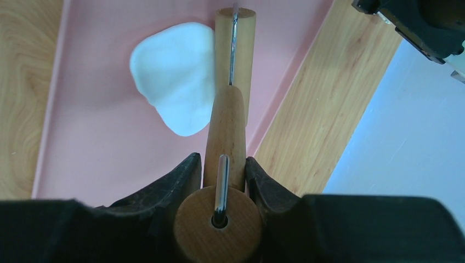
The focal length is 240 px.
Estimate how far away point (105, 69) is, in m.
0.162
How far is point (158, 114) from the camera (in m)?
0.205
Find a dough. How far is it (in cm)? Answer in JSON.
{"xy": [171, 63], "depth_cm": 18.7}
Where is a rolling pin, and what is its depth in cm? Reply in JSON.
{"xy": [214, 239], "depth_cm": 7.7}
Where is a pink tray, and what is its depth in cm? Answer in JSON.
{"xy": [110, 147], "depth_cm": 19.5}
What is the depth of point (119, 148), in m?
0.200
